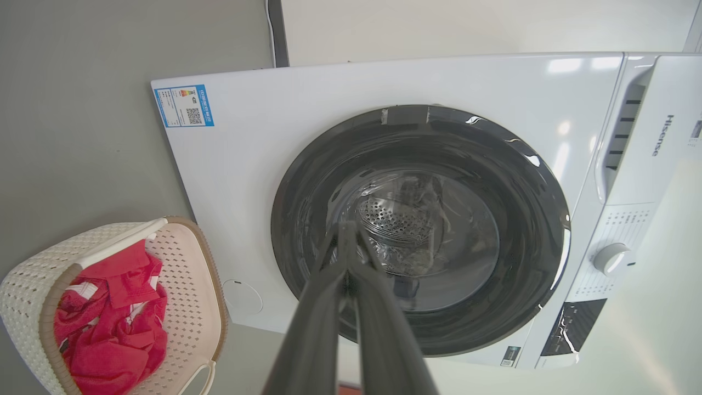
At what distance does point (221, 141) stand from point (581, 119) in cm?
53.0

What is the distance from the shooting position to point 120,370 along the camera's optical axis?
0.364m

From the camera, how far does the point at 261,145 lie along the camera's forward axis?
445mm

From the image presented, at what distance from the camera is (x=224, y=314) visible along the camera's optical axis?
1.528 ft

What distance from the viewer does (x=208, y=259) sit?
1.422ft

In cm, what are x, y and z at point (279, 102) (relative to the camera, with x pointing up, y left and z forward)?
(16.8, 10.9, 41.0)

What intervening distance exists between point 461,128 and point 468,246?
0.204 m

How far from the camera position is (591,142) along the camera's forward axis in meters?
0.340

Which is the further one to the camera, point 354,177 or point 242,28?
point 242,28

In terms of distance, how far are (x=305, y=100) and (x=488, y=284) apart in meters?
0.408

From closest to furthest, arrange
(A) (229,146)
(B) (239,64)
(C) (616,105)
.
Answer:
1. (C) (616,105)
2. (A) (229,146)
3. (B) (239,64)

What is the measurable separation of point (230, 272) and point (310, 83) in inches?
17.25

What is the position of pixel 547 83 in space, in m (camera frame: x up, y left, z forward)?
(0.161, -0.244, 0.326)

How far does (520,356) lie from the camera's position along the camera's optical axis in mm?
507

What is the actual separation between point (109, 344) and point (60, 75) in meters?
0.370

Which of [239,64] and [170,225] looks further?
[239,64]

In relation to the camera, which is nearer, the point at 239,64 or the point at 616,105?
the point at 616,105

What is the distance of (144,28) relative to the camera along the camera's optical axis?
1.464ft

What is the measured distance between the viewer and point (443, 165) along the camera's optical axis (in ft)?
1.258

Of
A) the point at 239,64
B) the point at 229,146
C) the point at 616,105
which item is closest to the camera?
the point at 616,105

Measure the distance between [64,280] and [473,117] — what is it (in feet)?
1.509

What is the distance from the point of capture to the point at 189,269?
0.445 metres

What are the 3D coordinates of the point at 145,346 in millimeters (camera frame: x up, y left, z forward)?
(-212, 324, 410)
